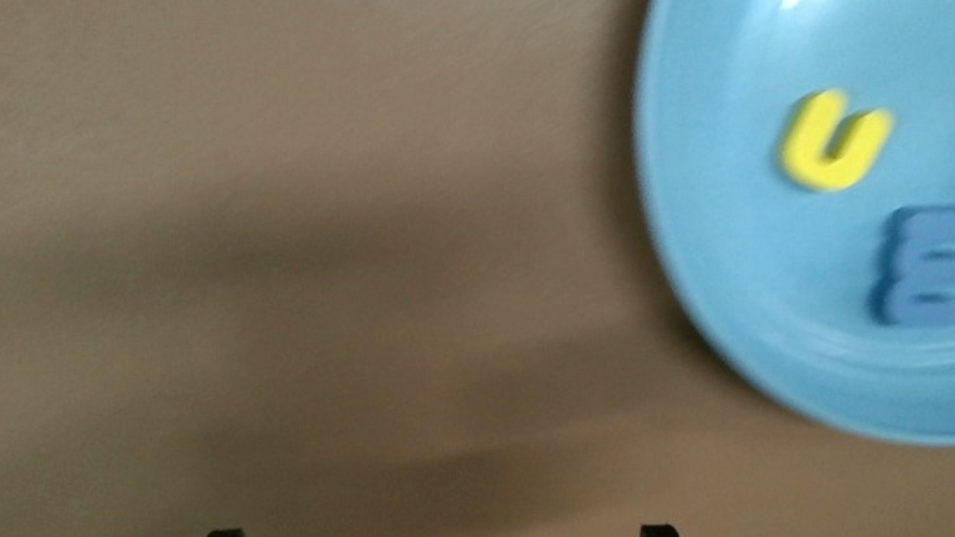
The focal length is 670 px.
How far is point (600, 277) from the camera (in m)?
0.204
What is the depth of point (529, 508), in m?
0.228
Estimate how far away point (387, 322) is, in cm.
20.8
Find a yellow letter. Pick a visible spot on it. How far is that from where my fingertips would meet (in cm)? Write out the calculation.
Where the fingertips would meet: at (444, 536), depth ≈ 16.4 cm
Yellow letter: at (822, 140), depth ≈ 18.3 cm
Forward = object depth - fingertip depth = 18.3 - 16.4 = 1.9 cm
Right of the fingertips ≈ 10.3 cm
Down from the fingertips ≈ -10.2 cm
Distance = √(forward² + right² + down²) = √(1.9² + 10.3² + (-10.2)²) = 14.6 cm
